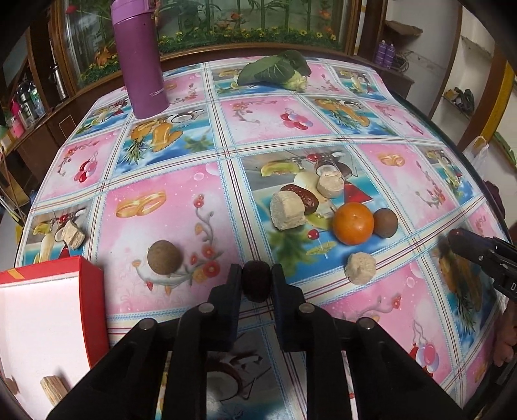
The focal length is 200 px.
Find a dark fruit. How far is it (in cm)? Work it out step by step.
Pixel: (257, 280)
Endpoints: (256, 260), (256, 302)
Size in the image = 302 - 260 = 42 px
Actual size ≈ 2.6 cm
Depth = focal length * actual size / size in the image = 200 * 2.6 / 42 = 12.4 cm
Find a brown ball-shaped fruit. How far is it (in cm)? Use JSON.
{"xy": [385, 217], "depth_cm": 13.1}
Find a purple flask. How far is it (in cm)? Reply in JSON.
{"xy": [149, 85], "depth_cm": 21.5}
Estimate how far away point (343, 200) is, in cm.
16.5
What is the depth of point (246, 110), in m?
0.25
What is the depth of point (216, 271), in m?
0.13
